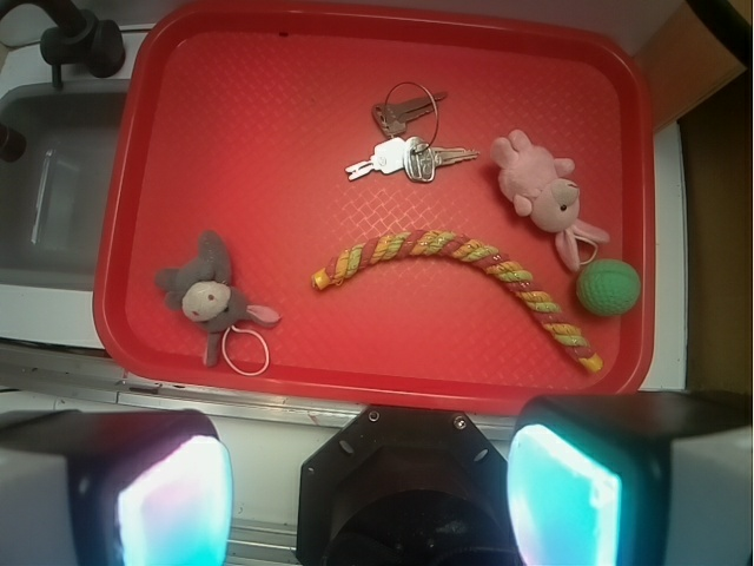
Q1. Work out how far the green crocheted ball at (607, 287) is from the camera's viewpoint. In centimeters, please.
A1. The green crocheted ball at (607, 287) sits about 25.6 centimeters away.

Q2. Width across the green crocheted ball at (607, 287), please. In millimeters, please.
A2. roughly 40 millimeters

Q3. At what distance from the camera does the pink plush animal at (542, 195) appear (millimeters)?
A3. Depth: 271 millimeters.

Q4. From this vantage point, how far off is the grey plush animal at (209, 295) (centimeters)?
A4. Approximately 26.5 centimeters.

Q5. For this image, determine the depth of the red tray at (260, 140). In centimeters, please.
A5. The red tray at (260, 140) sits about 30.1 centimeters away.

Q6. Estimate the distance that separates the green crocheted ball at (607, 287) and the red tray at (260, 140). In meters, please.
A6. Roughly 0.274 meters in a straight line.

